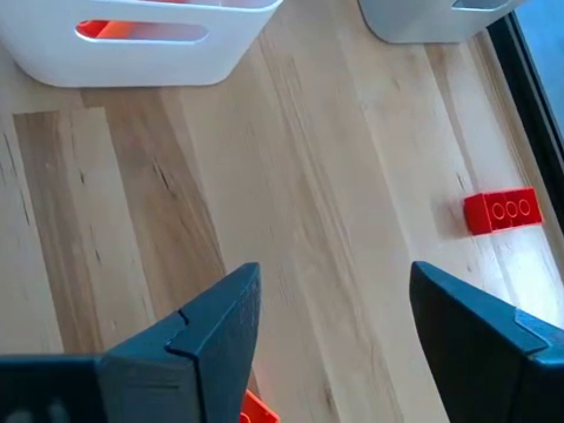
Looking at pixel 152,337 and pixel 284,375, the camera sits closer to pixel 152,337.
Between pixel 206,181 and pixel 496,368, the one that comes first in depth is pixel 496,368.
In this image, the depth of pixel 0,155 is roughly 7.7 inches.
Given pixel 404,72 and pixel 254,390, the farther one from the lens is pixel 404,72.
